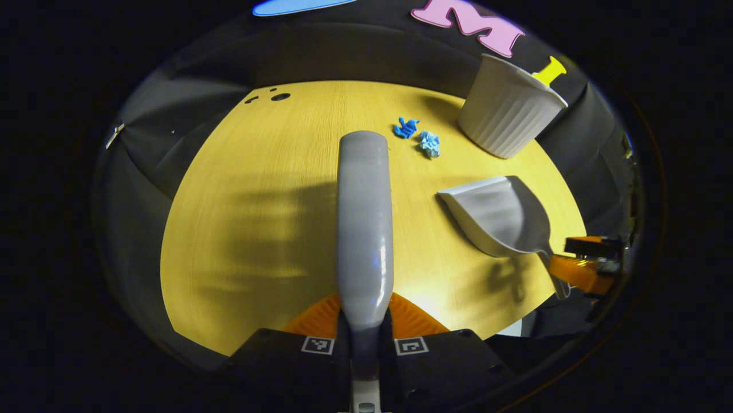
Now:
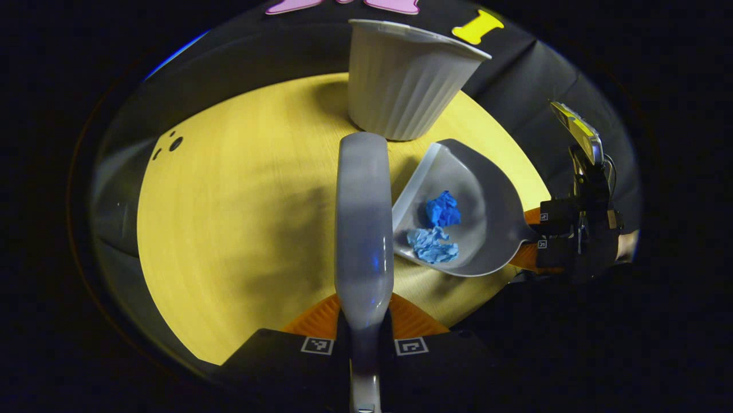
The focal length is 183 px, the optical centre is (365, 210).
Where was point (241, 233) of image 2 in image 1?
hidden
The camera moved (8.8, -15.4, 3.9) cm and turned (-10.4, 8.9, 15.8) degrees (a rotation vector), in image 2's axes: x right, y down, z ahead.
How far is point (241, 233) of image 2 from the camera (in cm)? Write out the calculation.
In image 1: hidden, so can't triangulate
Depth by eye: about 21.1 cm
